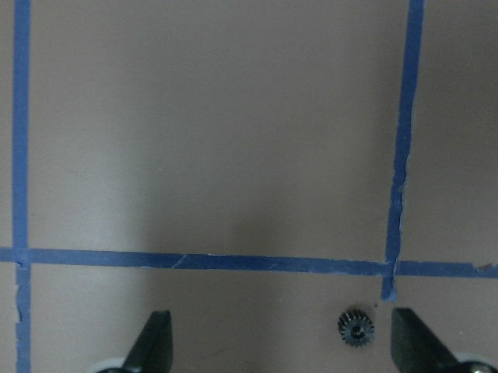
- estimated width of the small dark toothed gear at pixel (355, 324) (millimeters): 22
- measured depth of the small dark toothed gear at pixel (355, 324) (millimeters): 238
